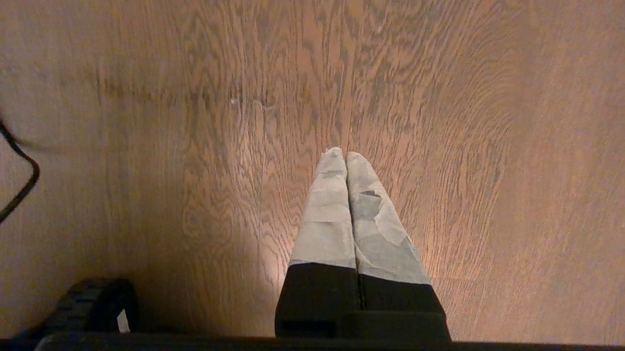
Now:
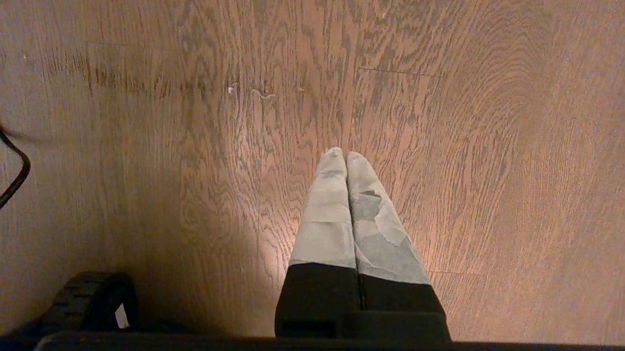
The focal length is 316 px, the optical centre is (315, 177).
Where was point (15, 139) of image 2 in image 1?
[25, 147]
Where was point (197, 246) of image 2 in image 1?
[199, 253]
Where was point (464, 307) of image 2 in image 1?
[462, 313]
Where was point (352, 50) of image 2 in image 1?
[350, 63]
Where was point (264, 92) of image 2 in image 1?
[266, 103]
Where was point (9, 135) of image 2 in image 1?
[19, 144]
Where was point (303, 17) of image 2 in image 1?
[303, 32]
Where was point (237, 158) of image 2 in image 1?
[239, 165]
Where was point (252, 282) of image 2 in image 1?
[252, 288]
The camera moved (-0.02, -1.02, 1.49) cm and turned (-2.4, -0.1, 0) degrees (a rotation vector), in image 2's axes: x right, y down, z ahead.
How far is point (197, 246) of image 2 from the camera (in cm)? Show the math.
In image 1: (199, 253)
Lens distortion: small
With the camera's turn undone = (199, 253) rotated by (2.4, 0.1, 0) degrees = (201, 239)
Shift in y = 239 - 246 = -7 px, too small to triangulate
Depth ≈ 53.1 cm
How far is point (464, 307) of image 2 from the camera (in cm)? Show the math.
In image 1: (462, 313)
Lens distortion: small
With the camera's turn undone = (462, 313) rotated by (2.4, 0.1, 0) degrees = (460, 298)
Shift in y = 298 - 307 = -9 px, too small to triangulate
Depth ≈ 57.6 cm
